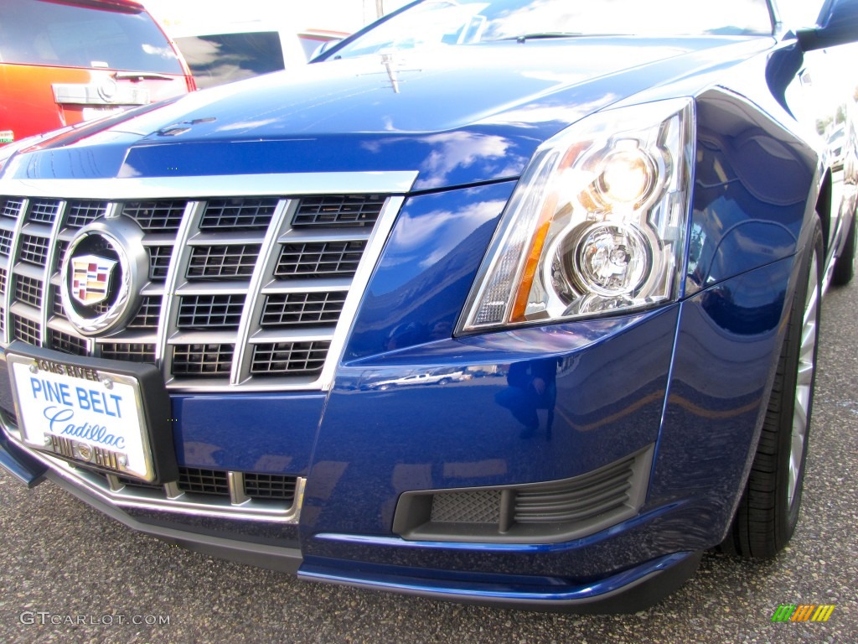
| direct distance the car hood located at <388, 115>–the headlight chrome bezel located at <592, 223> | 1.3 feet |
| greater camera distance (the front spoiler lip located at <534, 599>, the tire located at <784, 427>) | the tire |
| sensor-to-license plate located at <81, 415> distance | 6.1 feet |
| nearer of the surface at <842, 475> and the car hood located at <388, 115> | the car hood located at <388, 115> |
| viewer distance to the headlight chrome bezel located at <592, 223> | 5.4 feet |
